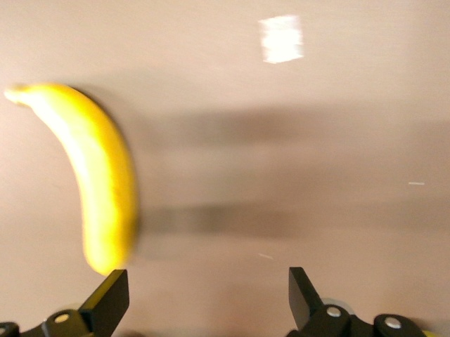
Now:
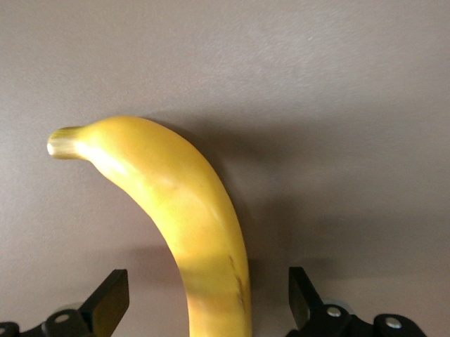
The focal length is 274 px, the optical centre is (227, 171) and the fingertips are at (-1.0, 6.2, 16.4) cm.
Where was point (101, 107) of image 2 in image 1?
[43, 72]
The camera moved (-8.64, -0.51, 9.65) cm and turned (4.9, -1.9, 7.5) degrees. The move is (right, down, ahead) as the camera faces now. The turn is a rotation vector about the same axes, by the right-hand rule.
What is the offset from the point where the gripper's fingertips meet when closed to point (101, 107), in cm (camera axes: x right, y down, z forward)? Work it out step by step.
Match in image 1: (43, 72)
Lens distortion: too large to triangulate
Depth by eye: about 14.7 cm
Right of the camera = (x - centre x) * depth / focal length = (101 - 227) * 14.7 / 274 = -6.8 cm
Down from the camera = (y - centre y) * depth / focal length = (107 - 171) * 14.7 / 274 = -3.4 cm
Offset = (right, down, depth) - fingertips = (-6.8, -3.4, 14.7) - (-1.0, 6.2, 16.4) = (-5.8, -9.6, -1.7) cm
Between the fingers? no
